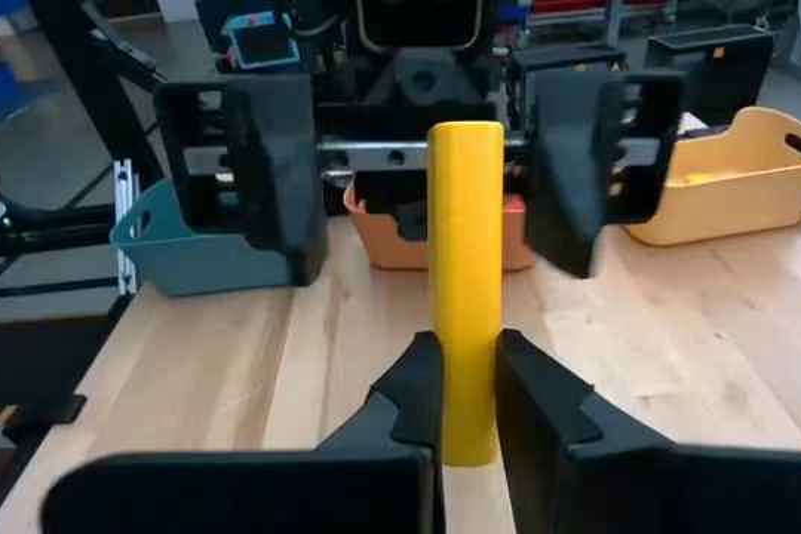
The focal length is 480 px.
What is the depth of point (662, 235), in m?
0.470
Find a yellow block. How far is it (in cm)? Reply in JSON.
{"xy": [465, 223], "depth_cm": 10.0}
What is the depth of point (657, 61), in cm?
212.7
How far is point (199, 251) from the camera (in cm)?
45.7
